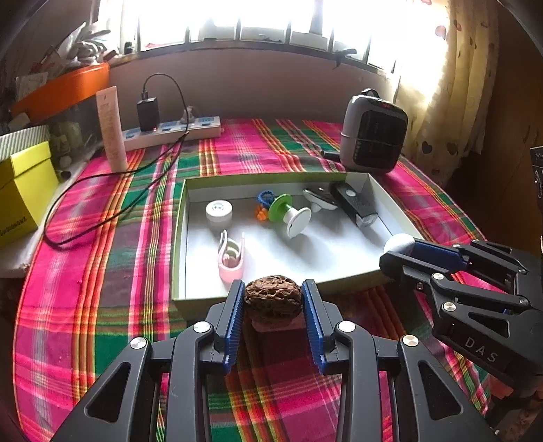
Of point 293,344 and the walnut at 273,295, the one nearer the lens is the walnut at 273,295.
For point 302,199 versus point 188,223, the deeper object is point 302,199.
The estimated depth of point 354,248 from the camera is 21.6 cm.
